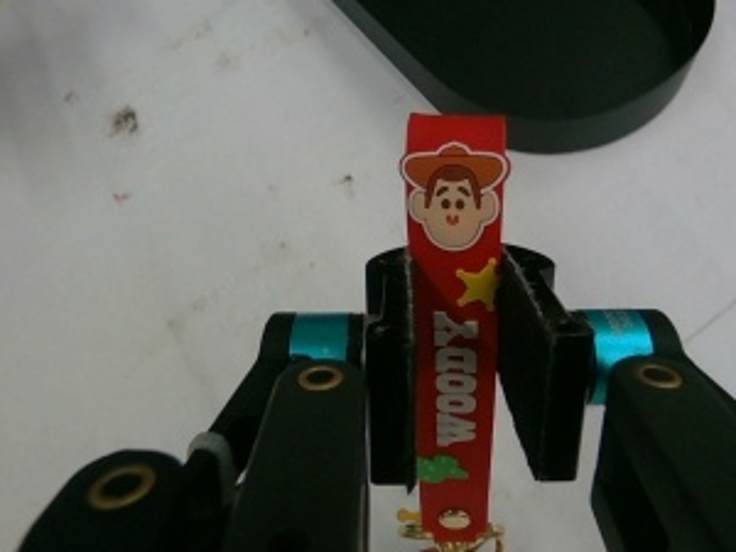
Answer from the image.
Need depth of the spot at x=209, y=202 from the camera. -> 305 millimeters.
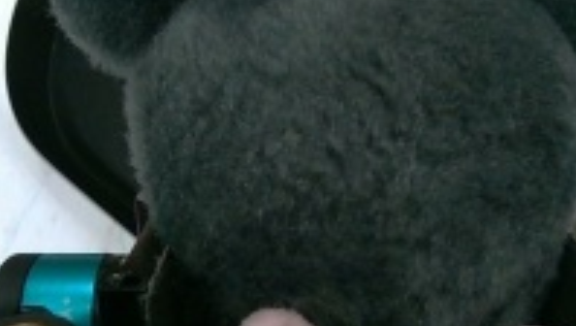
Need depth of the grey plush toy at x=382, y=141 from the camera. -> 53 millimeters.
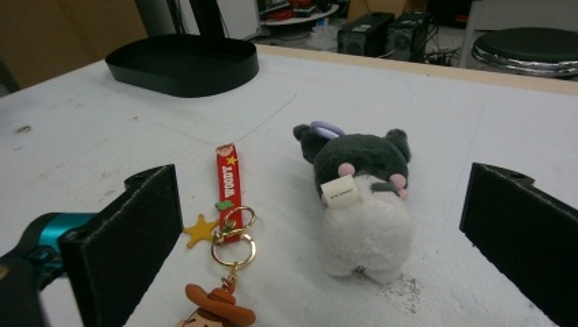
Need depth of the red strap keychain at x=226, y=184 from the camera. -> 247 millimeters.
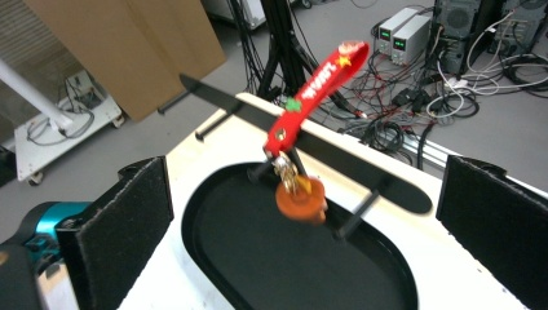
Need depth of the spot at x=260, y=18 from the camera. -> 2001 millimeters.
